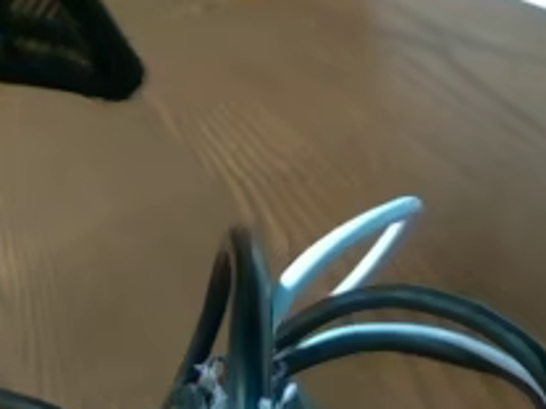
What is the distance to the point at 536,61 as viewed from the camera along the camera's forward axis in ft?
2.342

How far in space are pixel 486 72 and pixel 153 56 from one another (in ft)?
1.239

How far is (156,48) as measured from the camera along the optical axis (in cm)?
94.9

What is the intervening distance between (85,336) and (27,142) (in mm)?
329

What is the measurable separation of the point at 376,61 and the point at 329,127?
0.377 feet

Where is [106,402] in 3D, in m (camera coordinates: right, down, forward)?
(-0.099, 0.116, 0.506)

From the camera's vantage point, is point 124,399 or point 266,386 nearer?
point 266,386

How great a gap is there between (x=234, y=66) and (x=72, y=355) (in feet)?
1.303

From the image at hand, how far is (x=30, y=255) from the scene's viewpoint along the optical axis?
65.8cm

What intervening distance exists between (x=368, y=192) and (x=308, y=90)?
18.3 centimetres

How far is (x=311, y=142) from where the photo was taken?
2.276 ft

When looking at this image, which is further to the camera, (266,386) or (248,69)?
(248,69)

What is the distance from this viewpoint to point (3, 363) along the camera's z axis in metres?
0.557

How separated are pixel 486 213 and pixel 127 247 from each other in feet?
0.843

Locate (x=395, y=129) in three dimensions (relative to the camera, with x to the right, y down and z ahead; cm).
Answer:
(9.5, -6.0, 67.7)

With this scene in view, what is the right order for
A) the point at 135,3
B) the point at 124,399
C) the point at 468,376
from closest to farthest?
the point at 468,376
the point at 124,399
the point at 135,3

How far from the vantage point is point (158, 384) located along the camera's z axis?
1.674 feet

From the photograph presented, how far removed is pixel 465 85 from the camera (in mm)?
709

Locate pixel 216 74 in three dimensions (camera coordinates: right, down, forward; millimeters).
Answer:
(-57, -131, 846)

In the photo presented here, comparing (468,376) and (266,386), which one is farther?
(468,376)

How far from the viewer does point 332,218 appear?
601 millimetres

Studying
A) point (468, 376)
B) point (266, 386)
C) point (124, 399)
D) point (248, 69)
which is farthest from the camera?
point (248, 69)

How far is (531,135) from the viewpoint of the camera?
2.048 feet
